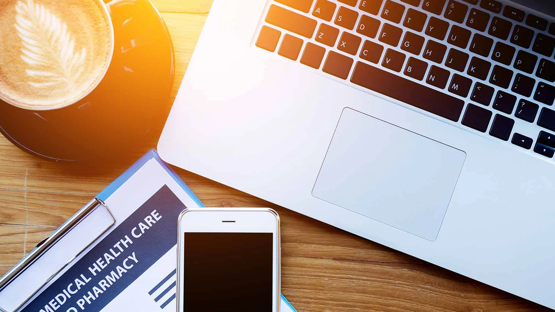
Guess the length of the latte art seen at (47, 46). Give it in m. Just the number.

0.069

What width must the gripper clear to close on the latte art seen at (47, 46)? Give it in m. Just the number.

0.036

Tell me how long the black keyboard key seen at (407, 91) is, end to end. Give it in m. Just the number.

0.087

